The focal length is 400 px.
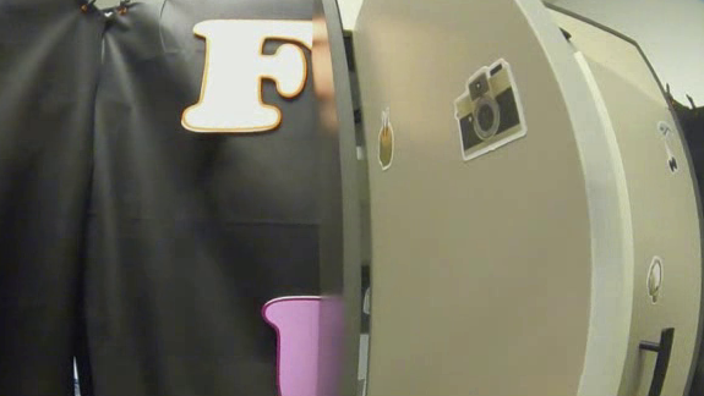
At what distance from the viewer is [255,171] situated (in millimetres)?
676

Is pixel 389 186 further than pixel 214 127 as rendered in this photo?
No

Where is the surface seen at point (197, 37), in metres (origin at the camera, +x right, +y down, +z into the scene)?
(-0.278, -0.393, 0.700)

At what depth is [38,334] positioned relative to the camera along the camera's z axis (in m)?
0.385

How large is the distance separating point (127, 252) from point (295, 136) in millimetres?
378

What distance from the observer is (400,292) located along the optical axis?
263 mm

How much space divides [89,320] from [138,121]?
427 millimetres

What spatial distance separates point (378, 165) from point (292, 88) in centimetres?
45.2

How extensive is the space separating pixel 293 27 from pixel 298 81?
0.155 m

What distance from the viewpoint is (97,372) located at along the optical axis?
496 mm

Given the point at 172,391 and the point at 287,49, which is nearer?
the point at 172,391

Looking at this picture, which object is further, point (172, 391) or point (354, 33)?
point (172, 391)

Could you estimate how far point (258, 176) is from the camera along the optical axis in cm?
67.6

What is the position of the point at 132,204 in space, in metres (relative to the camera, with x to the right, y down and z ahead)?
(-0.377, -0.002, 0.610)

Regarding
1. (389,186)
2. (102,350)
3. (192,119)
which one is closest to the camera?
(389,186)

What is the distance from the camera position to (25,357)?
0.344 m

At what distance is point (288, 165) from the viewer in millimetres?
687

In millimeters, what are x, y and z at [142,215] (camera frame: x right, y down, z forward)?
(-360, 22, 613)

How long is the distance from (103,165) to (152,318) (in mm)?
329

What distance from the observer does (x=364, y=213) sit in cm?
34.0

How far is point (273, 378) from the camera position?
0.625 m

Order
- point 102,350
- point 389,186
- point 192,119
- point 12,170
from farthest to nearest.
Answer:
point 192,119 > point 102,350 > point 12,170 > point 389,186

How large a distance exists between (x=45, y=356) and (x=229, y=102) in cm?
57.9
